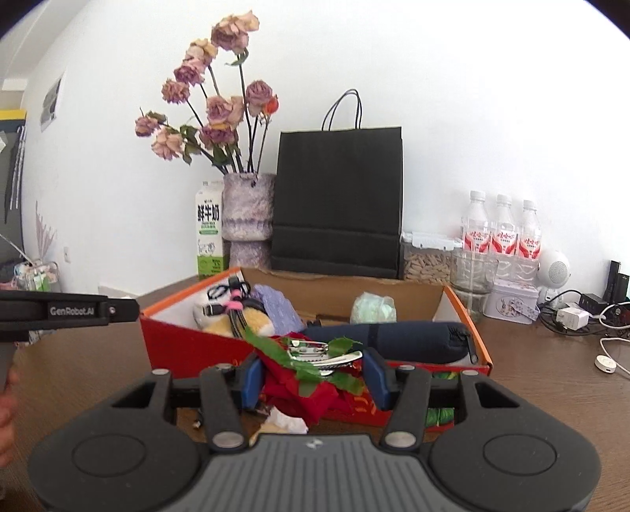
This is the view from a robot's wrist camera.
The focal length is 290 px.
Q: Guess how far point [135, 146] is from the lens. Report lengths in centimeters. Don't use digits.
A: eighty-two centimetres
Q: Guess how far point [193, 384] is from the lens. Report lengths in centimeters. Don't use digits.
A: nine centimetres
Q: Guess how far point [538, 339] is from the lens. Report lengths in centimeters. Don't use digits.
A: thirty-seven centimetres
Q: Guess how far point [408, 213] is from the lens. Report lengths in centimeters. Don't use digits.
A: sixty centimetres
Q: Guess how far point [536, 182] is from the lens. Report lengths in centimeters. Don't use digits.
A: forty-eight centimetres
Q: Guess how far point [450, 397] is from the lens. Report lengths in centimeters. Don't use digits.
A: eight centimetres
